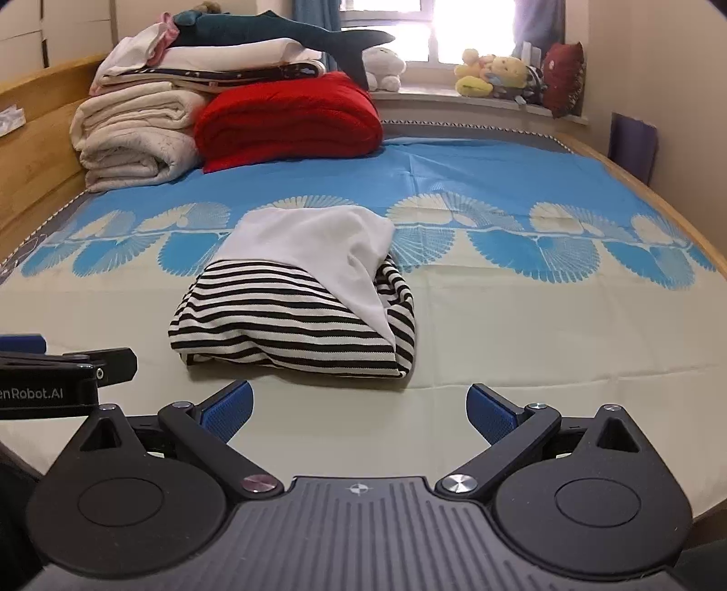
* **point (231, 249) depth value:** 42.9cm.
* **point (314, 393) camera depth:** 35.1cm.
* **point (419, 53) z distance from camera:** 180.2cm.
